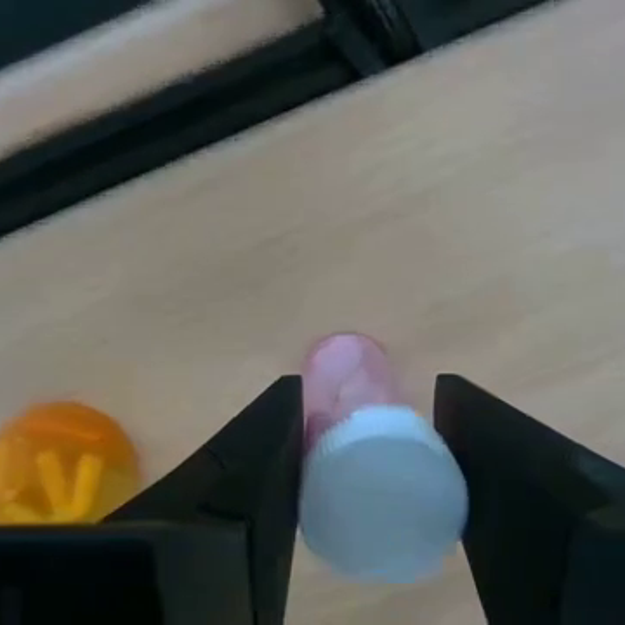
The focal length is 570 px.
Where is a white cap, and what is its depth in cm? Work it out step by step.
Pixel: (384, 485)
Edges: (383, 405), (383, 580)
Apparent size = 580 - 405 = 175 px
Actual size ≈ 2.7 cm
Depth = focal length · actual size / apparent size = 570 · 2.7 / 175 = 8.8 cm
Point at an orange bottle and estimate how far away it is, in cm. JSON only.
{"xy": [51, 471], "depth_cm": 13.5}
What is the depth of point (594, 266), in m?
0.14
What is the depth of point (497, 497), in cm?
7.6
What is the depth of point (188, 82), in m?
0.15
